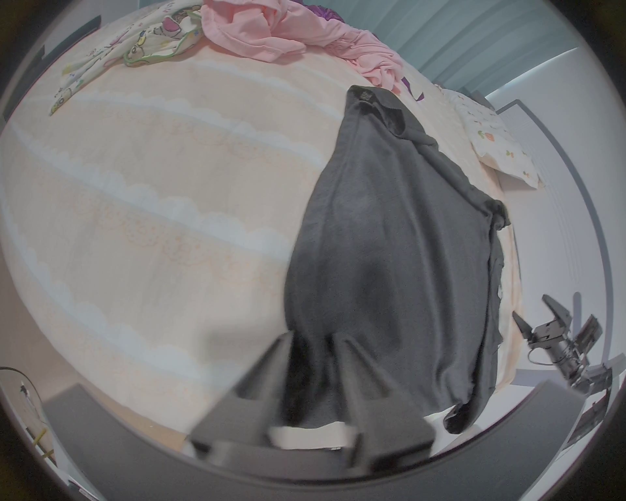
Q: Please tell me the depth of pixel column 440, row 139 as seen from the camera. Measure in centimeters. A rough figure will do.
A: 27
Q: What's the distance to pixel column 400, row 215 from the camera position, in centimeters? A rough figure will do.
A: 14
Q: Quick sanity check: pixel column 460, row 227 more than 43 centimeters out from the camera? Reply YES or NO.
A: NO
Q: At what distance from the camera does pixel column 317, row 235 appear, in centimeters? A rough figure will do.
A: 11
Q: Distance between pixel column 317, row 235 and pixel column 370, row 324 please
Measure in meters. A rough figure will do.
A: 0.08
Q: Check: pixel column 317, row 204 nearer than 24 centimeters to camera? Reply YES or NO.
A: YES
